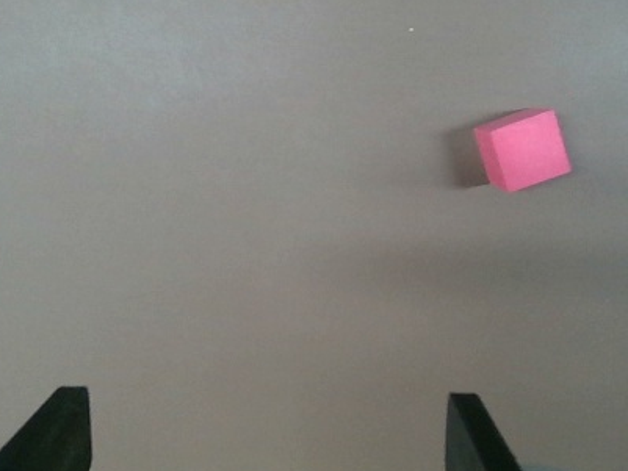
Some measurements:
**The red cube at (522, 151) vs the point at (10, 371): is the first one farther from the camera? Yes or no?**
no

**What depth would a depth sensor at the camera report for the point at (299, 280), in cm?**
Estimated at 63cm.

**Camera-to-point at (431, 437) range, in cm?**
I'd say 67cm.

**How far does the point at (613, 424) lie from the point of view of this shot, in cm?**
66cm from the camera.

